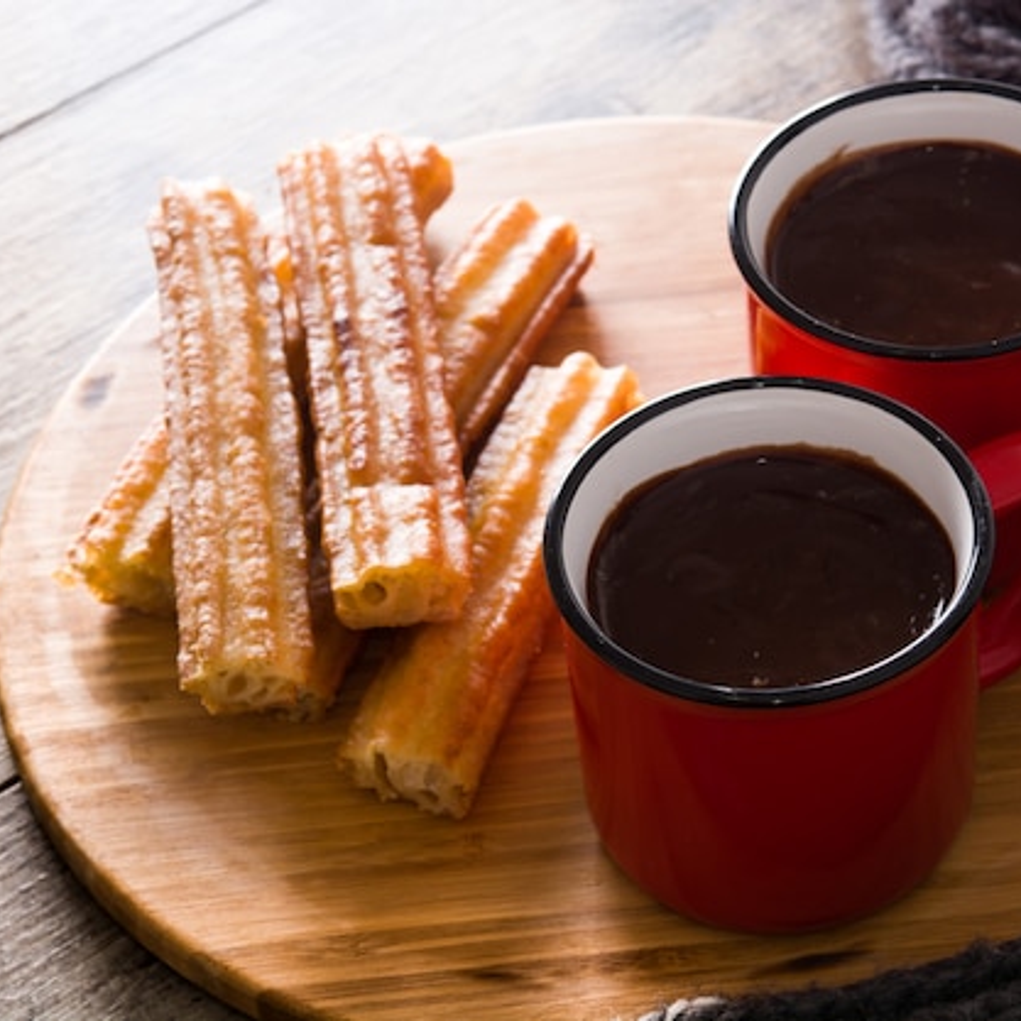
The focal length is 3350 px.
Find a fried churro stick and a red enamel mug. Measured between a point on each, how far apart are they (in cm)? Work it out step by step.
Fried churro stick: pixel (233, 466), depth: about 69.4 cm
Red enamel mug: pixel (814, 740), depth: about 60.9 cm
Difference across the image: about 12.7 cm
Depth difference = 69.4 - 60.9 = 8.5 cm
Straight-line distance = sqrt(difference across the image^2 + depth difference^2) = sqrt(12.7^2 + 8.5^2) = 15.3 cm
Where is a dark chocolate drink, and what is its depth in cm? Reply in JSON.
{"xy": [770, 569], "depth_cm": 63.3}
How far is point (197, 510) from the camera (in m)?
0.686
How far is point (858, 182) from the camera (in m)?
0.726
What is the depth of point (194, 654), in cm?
66.7
